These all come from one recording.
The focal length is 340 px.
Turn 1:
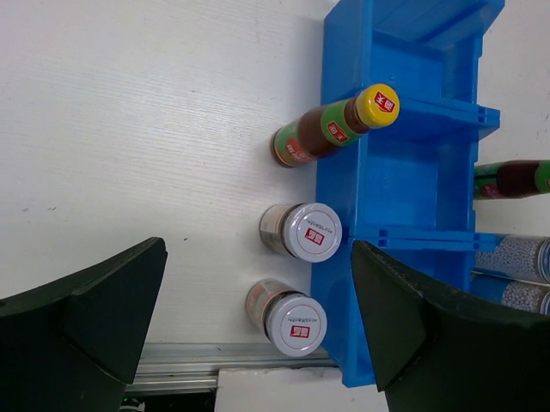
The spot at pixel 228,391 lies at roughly 0.405 m from the camera.
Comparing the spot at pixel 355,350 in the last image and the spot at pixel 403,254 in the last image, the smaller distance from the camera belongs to the spot at pixel 355,350 in the last image.
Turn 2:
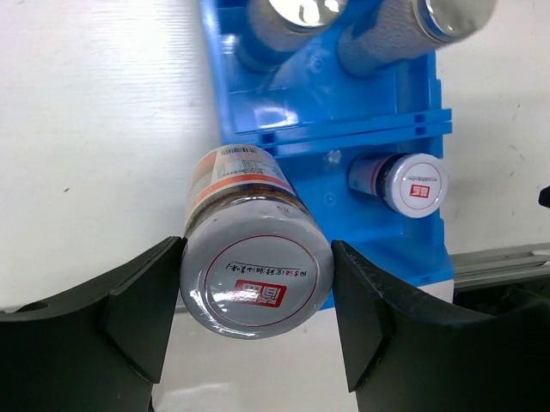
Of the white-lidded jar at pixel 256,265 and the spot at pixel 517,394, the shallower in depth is the spot at pixel 517,394.
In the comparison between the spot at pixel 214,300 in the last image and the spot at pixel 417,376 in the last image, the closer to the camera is the spot at pixel 417,376 in the last image.
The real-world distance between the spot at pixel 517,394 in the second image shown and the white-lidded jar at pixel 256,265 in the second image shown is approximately 0.090 m.
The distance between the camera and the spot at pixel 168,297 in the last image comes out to 0.126 m.
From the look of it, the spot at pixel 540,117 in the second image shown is 0.449 m from the camera.
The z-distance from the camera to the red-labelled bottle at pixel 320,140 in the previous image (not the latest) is 0.323 m.
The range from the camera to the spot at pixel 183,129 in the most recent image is 0.355 m.
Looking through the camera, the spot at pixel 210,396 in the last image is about 0.419 m away.
